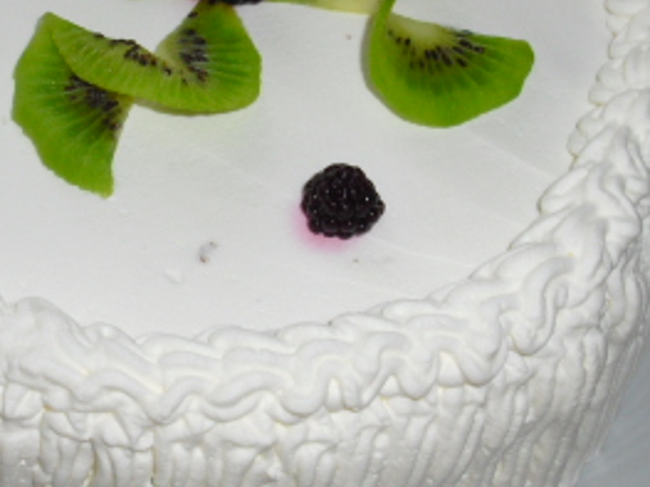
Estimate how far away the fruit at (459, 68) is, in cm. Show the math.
Edge pixels: (363, 55), (522, 91)
Real size ~ 3.9 cm
Size in the image = sqrt((522 - 363)**2 + (91 - 55)**2) = 163 px
Focal length ~ 1640 px
Distance = focal length * real size / size in the image = 1640 * 3.9 / 163 = 39.2 cm
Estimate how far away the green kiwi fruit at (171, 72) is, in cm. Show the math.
Edge pixels: (69, 70), (260, 54)
Real size ~ 4.6 cm
Size in the image = sqrt((260 - 69)**2 + (70 - 54)**2) = 192 px
Distance = focal length * real size / size in the image = 1640 * 4.6 / 192 = 39.3 cm
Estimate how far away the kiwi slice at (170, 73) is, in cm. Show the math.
Edge pixels: (70, 70), (260, 54)
Real size ~ 4.6 cm
Size in the image = sqrt((260 - 70)**2 + (70 - 54)**2) = 191 px
Distance = focal length * real size / size in the image = 1640 * 4.6 / 191 = 39.5 cm
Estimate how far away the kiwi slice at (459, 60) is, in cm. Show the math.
Edge pixels: (363, 54), (521, 92)
Real size ~ 3.9 cm
Size in the image = sqrt((521 - 363)**2 + (92 - 54)**2) = 163 px
Distance = focal length * real size / size in the image = 1640 * 3.9 / 163 = 39.2 cm
